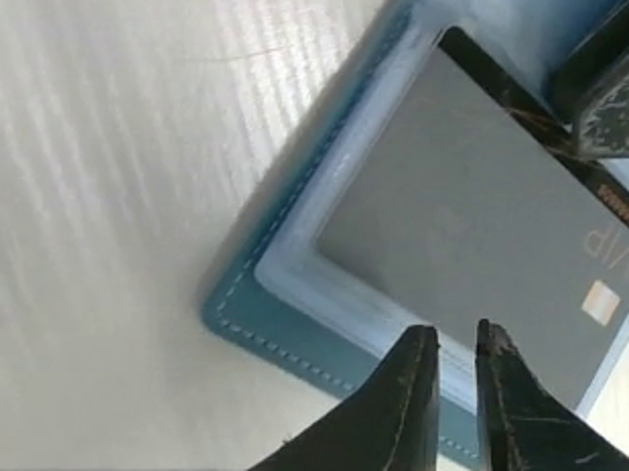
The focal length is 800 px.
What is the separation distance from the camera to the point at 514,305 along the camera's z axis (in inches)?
7.13

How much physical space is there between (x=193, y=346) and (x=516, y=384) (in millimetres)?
73

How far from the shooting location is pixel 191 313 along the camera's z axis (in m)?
0.158

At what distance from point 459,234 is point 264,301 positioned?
4.5 centimetres

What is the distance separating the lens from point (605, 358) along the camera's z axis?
195 mm

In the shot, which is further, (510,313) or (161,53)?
(510,313)

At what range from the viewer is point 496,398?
4.01 inches

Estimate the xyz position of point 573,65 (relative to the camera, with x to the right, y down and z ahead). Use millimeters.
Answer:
(59, -39, 174)

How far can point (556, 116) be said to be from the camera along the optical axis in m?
0.177

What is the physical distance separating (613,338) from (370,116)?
0.293 ft

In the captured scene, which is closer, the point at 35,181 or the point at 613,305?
the point at 35,181

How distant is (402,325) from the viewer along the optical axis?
173 mm

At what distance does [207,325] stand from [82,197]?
0.110 ft

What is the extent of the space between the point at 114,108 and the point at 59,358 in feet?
0.149

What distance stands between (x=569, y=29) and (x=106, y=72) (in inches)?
3.94

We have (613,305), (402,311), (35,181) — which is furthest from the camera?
(613,305)

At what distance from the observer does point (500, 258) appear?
0.581ft

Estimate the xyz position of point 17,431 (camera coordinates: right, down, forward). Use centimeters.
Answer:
(-5.2, 3.5, 15.0)

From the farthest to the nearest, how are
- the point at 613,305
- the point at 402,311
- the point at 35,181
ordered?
the point at 613,305 → the point at 402,311 → the point at 35,181

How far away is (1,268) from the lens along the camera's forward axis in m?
0.144

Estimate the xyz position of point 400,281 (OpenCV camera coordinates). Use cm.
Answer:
(1.9, 1.0, 17.0)

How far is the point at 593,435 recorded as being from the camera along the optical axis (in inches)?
3.49
